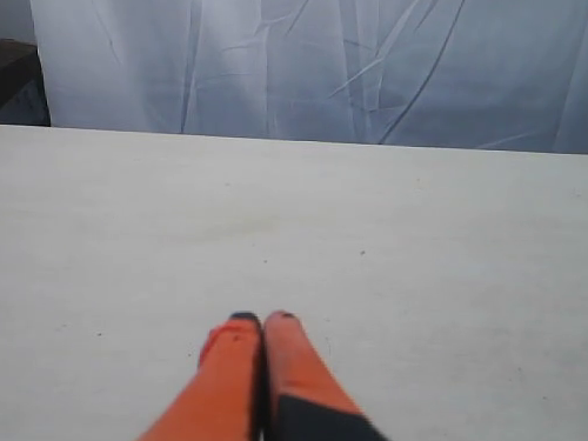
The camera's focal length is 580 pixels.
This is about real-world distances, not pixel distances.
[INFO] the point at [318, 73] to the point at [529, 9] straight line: 28 centimetres
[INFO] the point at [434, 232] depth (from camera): 54 centimetres
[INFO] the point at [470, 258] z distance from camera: 51 centimetres
